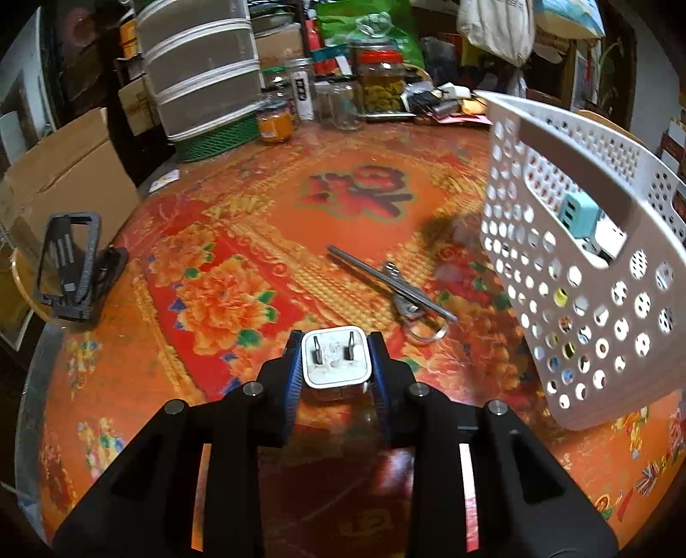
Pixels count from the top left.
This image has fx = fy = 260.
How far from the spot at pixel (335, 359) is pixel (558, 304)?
113 mm

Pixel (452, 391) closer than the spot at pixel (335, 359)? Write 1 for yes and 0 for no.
0

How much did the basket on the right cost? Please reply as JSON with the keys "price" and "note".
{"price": null, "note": "The photo doesn't show what the basket cost."}

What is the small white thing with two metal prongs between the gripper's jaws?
It is a plug-in power adapter, like a phone charger.

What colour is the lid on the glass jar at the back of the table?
Red

